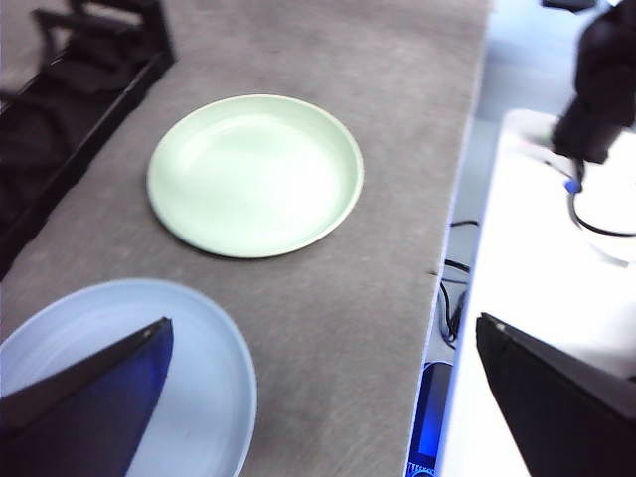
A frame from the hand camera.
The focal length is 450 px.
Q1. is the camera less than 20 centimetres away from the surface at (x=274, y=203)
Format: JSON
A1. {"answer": false}

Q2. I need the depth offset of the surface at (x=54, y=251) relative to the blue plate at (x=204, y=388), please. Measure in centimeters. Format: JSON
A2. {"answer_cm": 6}

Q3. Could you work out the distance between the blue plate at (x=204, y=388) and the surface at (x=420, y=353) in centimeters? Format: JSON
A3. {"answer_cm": 17}

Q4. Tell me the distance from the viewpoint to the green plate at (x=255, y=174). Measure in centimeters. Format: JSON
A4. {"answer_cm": 46}

